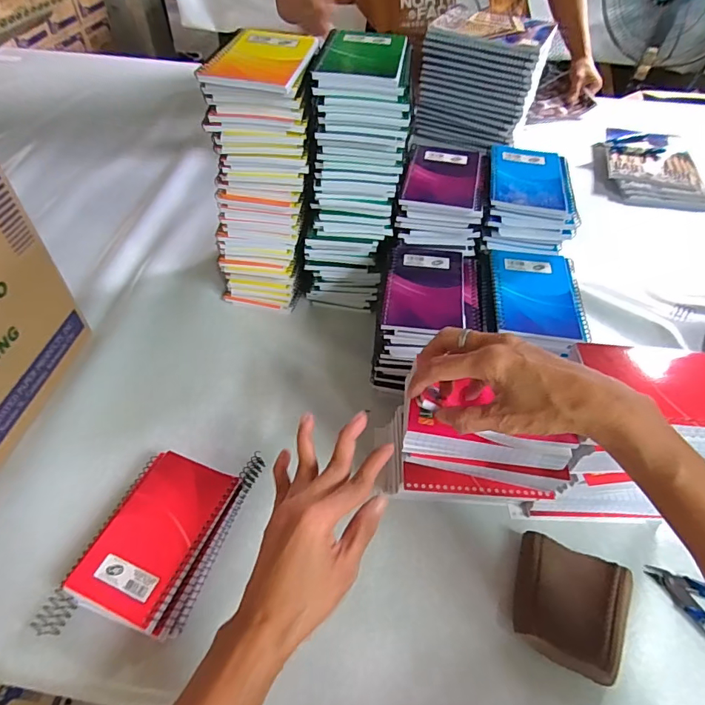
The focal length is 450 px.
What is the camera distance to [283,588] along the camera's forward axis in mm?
276

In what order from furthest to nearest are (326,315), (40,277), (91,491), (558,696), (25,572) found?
1. (326,315)
2. (40,277)
3. (91,491)
4. (25,572)
5. (558,696)

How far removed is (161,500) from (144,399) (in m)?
0.132

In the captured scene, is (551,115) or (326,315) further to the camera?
(551,115)

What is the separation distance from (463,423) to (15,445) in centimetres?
43.9

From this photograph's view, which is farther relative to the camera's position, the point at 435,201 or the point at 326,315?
the point at 326,315

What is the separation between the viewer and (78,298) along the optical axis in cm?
59.2

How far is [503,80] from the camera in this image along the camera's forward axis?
0.805m

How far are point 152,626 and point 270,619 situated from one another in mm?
133

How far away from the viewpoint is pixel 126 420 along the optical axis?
1.555ft

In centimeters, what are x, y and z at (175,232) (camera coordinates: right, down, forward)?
(-28.2, -19.0, 71.6)

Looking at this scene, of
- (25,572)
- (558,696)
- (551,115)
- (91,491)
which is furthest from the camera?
(551,115)

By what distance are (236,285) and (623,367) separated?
45.0cm

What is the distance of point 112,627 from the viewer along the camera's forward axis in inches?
14.18

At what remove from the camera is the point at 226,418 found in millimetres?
497

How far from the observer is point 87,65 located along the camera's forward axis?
1.041 metres

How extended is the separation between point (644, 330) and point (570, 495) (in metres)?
0.305

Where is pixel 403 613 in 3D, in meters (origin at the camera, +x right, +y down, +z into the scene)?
(0.042, 0.214, 0.370)

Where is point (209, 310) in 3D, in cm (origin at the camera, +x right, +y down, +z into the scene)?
(-18.7, -5.5, 58.9)

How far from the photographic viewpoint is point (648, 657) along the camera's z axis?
357 millimetres

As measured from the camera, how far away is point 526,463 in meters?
0.369

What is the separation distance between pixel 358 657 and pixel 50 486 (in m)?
0.319

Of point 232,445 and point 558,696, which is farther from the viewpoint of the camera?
point 232,445
